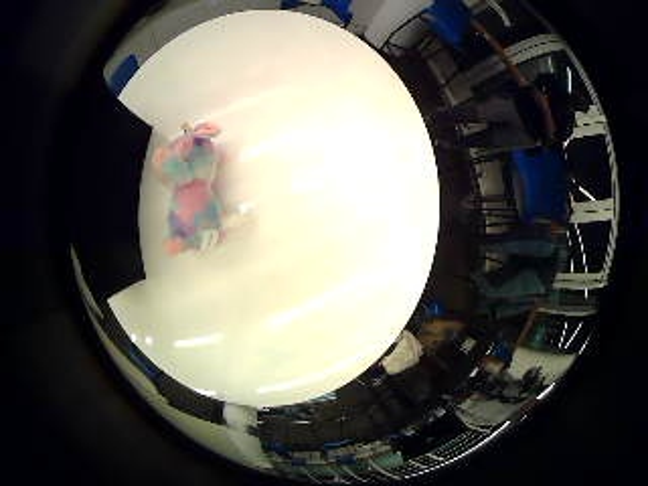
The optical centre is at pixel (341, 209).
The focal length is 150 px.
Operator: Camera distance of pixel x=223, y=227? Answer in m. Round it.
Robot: Somewhere near 0.14 metres.
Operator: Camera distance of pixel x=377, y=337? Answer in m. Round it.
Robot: Somewhere near 0.23 metres.
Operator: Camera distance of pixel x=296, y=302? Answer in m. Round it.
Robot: Somewhere near 0.20 metres.
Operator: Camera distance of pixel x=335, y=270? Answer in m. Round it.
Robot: Somewhere near 0.22 metres.
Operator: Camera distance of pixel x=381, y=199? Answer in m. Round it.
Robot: Somewhere near 0.24 metres.
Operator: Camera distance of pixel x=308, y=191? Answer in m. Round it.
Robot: Somewhere near 0.21 metres.
